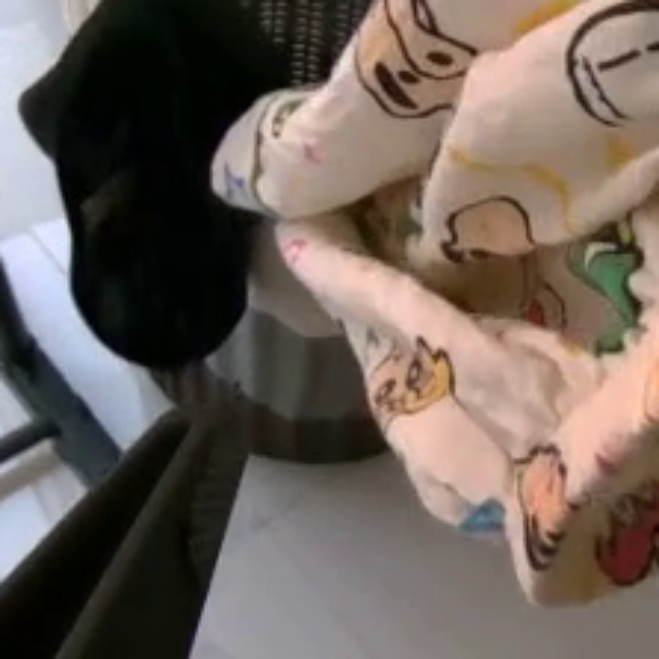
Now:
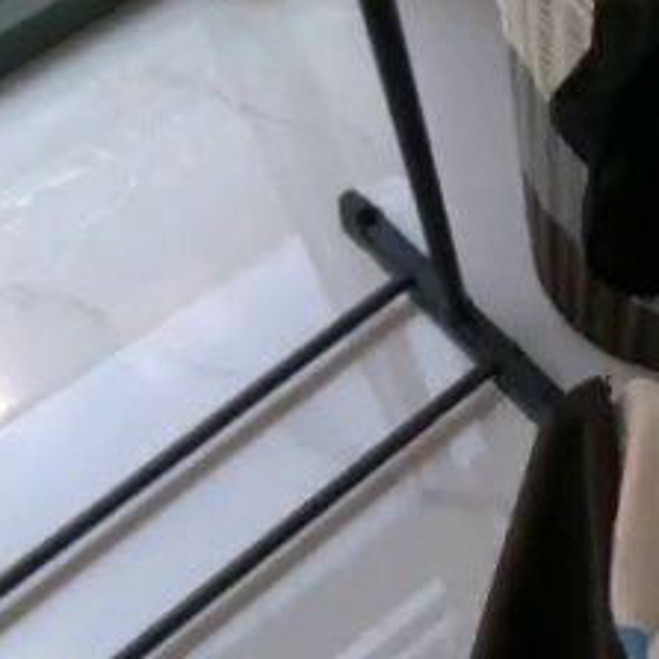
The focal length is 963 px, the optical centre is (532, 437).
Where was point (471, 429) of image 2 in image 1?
[7, 502]
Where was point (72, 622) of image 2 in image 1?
out of view
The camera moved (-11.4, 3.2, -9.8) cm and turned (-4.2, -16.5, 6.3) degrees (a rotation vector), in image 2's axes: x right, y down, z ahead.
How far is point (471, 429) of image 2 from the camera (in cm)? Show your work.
In image 1: (7, 502)
Lens distortion: small
Corrected for the turn = (7, 502) rotated by (4.2, 16.5, -6.3) degrees = (332, 465)
Disparity in x = 332 - 471 = -139 px
Pixels from centre = 332 - 532 = -200 px
Depth = (focal length * move right - pixels from centre * move ahead) / disparity = (963 * (-11.4) - (-200) * (-9.8)) / (-139) = (-10978.2 - 1960) / (-139) = -12938.2 / (-139) = 93.1 cm
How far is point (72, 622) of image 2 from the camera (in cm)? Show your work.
In image 1: out of view, so can't triangulate
Depth by eye ≈ 85.9 cm
